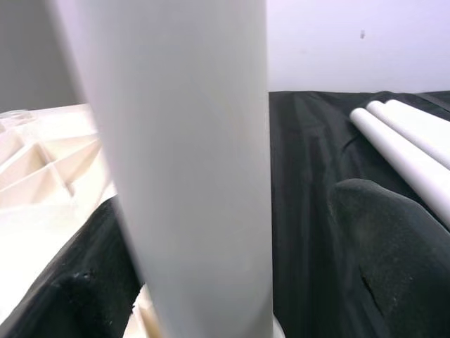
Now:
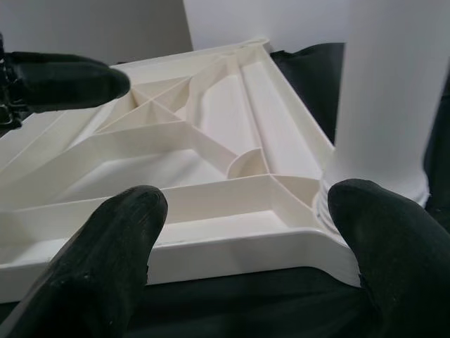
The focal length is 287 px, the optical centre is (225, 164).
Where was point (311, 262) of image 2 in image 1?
out of view
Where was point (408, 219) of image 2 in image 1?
on the gripper
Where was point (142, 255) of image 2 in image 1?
on the gripper
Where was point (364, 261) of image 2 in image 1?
on the gripper
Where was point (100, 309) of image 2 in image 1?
on the gripper
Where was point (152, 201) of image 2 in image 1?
on the gripper
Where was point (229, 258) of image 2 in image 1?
out of view
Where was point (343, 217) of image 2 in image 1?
on the gripper
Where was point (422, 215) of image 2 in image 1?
on the gripper
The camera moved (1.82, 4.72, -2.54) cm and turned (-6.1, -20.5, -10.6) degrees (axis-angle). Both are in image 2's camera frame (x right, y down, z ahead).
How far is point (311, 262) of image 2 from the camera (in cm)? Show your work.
Match in image 1: out of view, so can't triangulate
Depth ≈ 16.0 cm
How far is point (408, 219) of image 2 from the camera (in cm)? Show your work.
Match in image 1: it moves with the camera, so can't triangulate
Depth ≈ 6.8 cm
